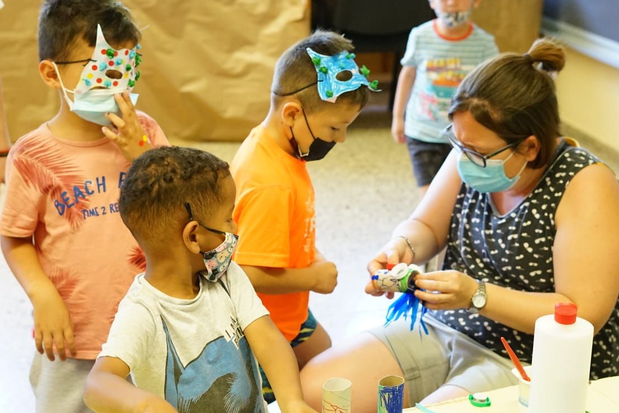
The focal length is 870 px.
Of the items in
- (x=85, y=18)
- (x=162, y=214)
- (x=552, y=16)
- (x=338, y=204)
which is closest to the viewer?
(x=162, y=214)

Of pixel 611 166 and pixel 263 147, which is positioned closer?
pixel 263 147

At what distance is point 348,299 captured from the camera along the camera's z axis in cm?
314

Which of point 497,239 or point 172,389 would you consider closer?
point 172,389

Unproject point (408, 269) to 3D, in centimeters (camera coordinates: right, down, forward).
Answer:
(21, 13, 179)

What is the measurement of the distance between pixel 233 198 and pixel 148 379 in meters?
0.32

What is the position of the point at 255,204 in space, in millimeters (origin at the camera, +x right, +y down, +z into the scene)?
(-108, -5, 1750)

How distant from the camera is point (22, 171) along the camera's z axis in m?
1.70

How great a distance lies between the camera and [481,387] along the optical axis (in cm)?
175

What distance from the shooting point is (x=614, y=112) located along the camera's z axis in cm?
445

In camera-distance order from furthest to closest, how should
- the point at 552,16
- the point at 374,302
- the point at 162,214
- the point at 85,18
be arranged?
the point at 552,16, the point at 374,302, the point at 85,18, the point at 162,214

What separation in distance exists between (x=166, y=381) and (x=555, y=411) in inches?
23.8

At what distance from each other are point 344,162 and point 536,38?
1.36m

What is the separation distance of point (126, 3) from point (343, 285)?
1923 mm

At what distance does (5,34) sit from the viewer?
4124mm

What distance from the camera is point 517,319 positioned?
5.74 feet

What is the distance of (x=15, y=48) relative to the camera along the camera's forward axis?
13.7 feet

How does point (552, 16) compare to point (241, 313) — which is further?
point (552, 16)

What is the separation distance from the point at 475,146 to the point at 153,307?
2.68 feet

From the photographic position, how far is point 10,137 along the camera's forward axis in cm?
432

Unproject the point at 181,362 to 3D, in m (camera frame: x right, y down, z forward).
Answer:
(-0.21, 0.25, 1.40)

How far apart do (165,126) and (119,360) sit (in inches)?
132

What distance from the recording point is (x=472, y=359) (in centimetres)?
186
